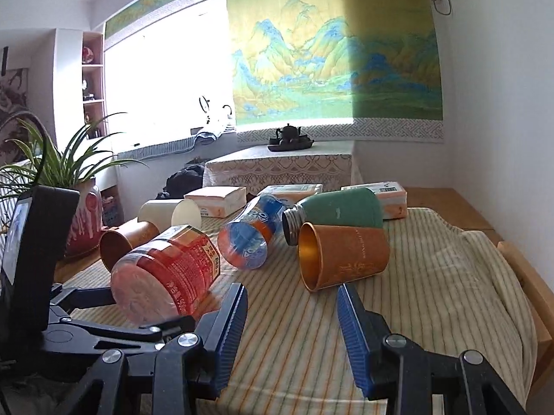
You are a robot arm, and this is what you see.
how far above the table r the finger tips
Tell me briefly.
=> I'd estimate 9.4 cm.
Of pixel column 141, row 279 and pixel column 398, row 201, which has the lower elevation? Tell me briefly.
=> Pixel column 398, row 201 is lower.
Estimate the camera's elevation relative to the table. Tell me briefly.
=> The camera is at 17.6 cm.
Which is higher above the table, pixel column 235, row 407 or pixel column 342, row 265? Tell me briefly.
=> It's pixel column 342, row 265.
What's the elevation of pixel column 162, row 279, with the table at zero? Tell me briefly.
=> It's 7.2 cm up.
